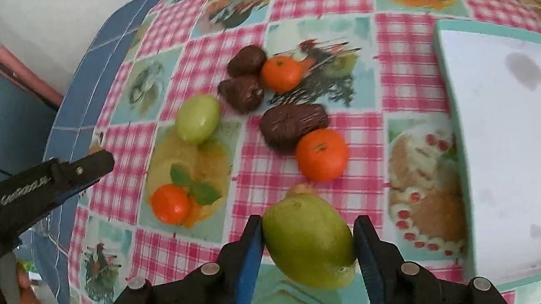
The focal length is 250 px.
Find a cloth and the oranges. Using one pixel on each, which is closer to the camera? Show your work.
Cloth: at (329, 0), depth ≈ 25.6 cm
Oranges: at (321, 155), depth ≈ 17.1 cm
Comparison: 17.1 < 25.6
Closer: oranges
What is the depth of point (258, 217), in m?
0.110
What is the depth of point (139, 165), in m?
0.245
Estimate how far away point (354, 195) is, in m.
0.187
